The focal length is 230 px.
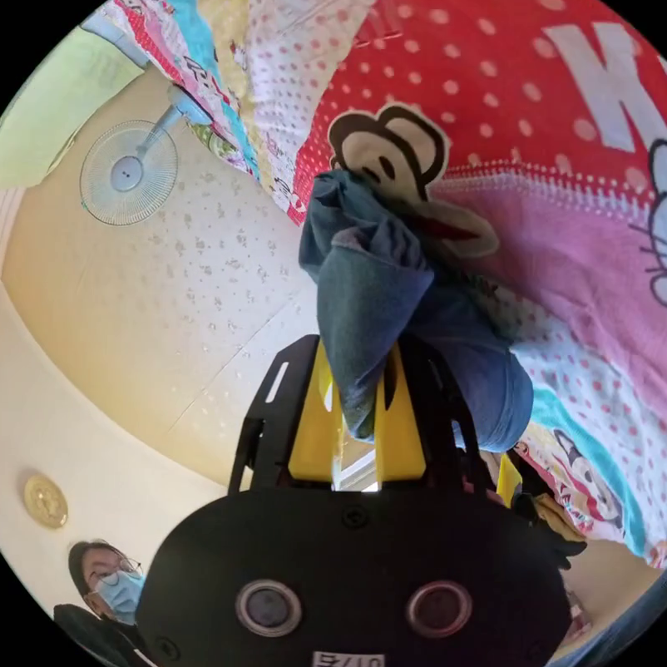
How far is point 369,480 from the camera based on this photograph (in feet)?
5.21

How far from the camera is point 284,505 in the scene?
0.05 metres

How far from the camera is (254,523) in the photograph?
0.139ft

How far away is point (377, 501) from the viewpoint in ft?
0.15

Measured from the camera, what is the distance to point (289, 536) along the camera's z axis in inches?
1.57

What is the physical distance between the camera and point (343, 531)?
0.04m

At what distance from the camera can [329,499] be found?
0.154 ft

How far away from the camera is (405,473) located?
0.189 feet

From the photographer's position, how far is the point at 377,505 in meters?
0.04
